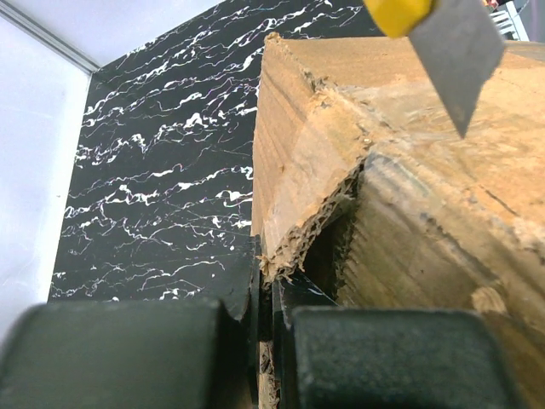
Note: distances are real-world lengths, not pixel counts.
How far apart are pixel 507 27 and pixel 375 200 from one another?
1.457 feet

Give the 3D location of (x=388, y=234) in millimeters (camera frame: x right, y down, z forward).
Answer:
(29, 7, 84)

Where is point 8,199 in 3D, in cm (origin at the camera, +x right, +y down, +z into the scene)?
(-52.5, -1.5, 64.9)

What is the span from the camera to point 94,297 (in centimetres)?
59.3

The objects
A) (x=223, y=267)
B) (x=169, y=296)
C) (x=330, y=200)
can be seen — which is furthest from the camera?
(x=169, y=296)

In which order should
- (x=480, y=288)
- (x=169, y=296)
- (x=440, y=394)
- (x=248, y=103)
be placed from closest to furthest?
(x=440, y=394) → (x=480, y=288) → (x=169, y=296) → (x=248, y=103)

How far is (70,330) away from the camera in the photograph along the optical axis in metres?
0.033

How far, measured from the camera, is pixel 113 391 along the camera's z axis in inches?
1.19

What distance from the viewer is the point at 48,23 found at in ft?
2.458

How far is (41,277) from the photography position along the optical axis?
674 millimetres

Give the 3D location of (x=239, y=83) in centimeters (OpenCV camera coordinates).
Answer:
(-5.9, -21.5, 57.1)

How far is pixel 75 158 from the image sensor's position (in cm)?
75.8

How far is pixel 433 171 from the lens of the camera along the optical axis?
0.076 m

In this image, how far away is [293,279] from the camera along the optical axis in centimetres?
9.4

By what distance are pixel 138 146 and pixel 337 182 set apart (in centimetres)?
64.8

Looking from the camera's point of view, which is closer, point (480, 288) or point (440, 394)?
point (440, 394)

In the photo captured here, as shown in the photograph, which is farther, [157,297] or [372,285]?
[157,297]

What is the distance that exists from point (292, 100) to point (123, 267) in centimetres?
55.8

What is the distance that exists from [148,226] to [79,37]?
54.7 cm

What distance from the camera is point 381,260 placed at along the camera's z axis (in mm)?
89

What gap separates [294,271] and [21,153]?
2.648 ft

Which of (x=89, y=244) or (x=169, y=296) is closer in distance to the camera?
(x=169, y=296)

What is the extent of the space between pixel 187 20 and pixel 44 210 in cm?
51.1
